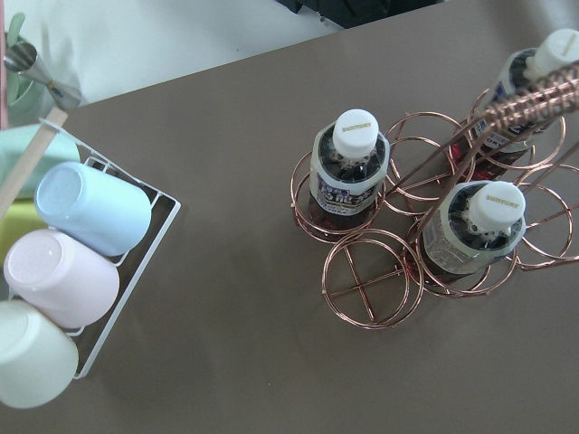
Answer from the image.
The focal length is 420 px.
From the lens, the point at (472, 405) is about 42 cm away.
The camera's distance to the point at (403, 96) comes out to 48 cm.
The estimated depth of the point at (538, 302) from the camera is 44 cm.
